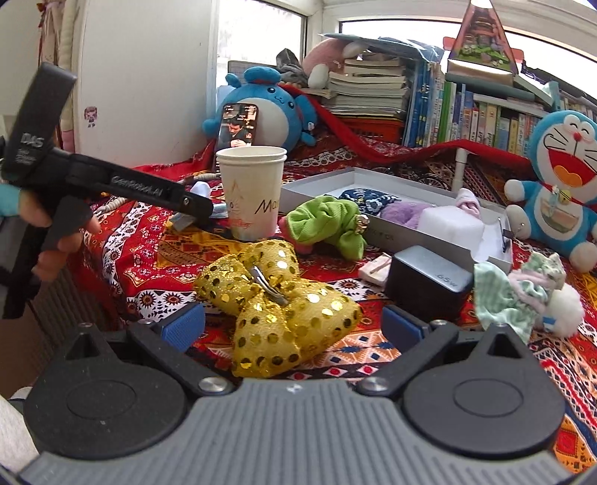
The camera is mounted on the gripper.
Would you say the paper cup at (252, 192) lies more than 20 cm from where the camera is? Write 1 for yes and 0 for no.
1

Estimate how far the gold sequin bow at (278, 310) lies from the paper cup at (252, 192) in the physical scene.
15.7 cm.

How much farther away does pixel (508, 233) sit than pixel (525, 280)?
12.2 cm.

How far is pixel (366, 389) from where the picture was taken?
5.5 cm.

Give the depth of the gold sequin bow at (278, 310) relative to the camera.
15.5 cm.

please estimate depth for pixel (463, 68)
45.3 cm.

